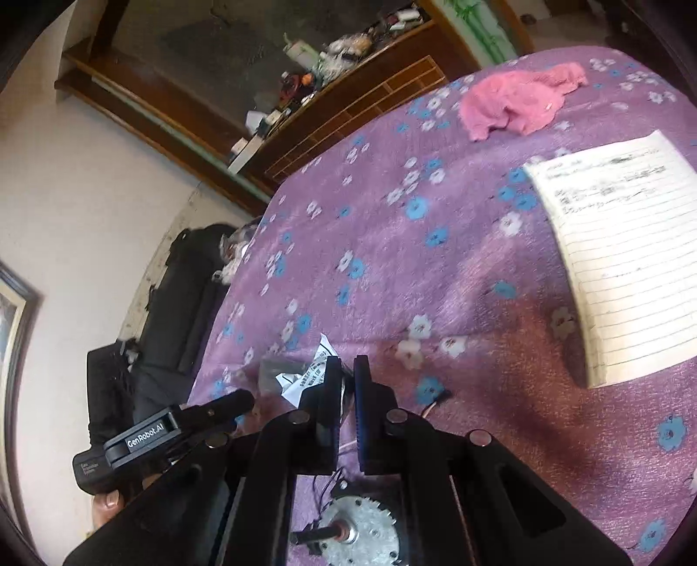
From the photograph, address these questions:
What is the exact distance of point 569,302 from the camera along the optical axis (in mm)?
123

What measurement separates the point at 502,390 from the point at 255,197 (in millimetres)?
1748

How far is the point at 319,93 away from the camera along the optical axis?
0.806m

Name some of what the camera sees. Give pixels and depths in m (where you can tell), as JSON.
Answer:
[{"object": "small motor", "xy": [357, 531]}, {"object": "lined notebook", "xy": [627, 261]}, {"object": "crinkled silver-white packet", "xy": [305, 375]}, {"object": "purple flowered bedsheet", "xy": [392, 261], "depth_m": 0.249}, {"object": "cluttered wooden shelf", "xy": [331, 74], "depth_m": 0.741}, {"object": "crumpled pink cloth", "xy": [514, 105], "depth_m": 0.193}]

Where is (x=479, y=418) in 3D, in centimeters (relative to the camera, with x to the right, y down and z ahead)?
(7.9, 7.6, 13.3)

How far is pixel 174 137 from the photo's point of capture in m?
1.167

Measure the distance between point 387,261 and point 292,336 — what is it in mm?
141

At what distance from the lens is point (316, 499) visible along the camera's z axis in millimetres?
174

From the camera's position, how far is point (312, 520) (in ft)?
0.535

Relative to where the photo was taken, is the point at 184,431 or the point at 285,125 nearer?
the point at 184,431

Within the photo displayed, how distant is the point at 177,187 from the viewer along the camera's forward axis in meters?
1.412

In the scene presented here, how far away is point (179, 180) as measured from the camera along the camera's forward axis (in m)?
1.421

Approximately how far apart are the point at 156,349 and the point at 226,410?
1.206m

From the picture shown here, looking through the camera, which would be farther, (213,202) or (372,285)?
(213,202)

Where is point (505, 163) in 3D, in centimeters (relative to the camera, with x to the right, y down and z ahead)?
(15.0, -12.2, 20.1)

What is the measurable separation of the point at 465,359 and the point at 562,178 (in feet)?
0.551

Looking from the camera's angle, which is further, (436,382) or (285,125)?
(285,125)

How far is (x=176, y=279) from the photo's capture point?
1166 mm
